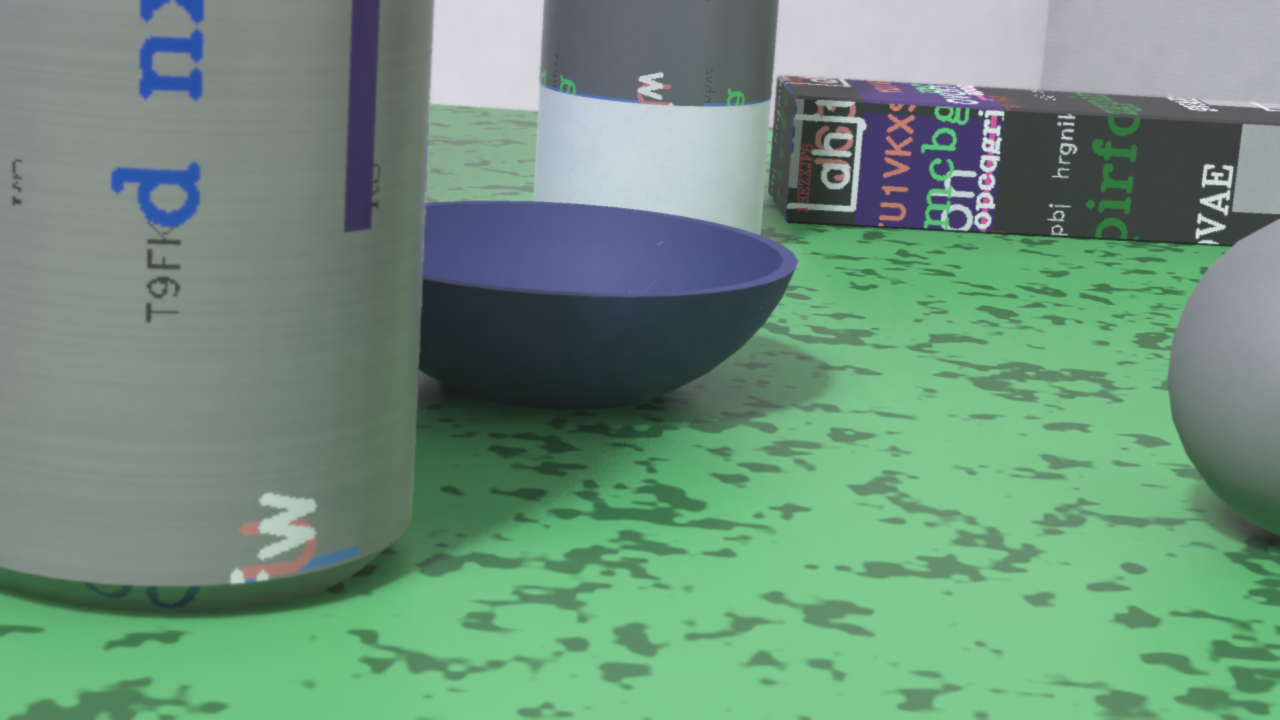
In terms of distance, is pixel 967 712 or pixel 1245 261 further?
pixel 1245 261

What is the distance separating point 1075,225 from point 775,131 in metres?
0.092

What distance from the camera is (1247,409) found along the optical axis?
1.264 ft

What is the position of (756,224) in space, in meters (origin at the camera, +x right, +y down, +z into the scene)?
(0.030, -0.035, 0.623)

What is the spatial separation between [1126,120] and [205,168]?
401 mm

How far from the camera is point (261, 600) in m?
0.345

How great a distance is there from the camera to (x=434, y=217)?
0.508 metres

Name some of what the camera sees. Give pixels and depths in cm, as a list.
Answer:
- bowl (581, 328): 43.4 cm

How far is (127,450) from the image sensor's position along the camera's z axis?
329 millimetres

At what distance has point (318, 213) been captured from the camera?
1.085 ft

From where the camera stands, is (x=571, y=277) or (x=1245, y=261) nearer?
(x=1245, y=261)

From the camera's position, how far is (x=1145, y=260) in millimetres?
653

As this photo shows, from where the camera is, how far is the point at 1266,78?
4202mm

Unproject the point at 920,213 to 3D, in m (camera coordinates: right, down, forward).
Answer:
(0.078, -0.041, 0.674)

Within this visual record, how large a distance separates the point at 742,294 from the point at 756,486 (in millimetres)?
43

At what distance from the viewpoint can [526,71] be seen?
12.687ft

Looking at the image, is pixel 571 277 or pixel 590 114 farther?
pixel 590 114

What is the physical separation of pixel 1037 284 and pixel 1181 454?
0.156 meters
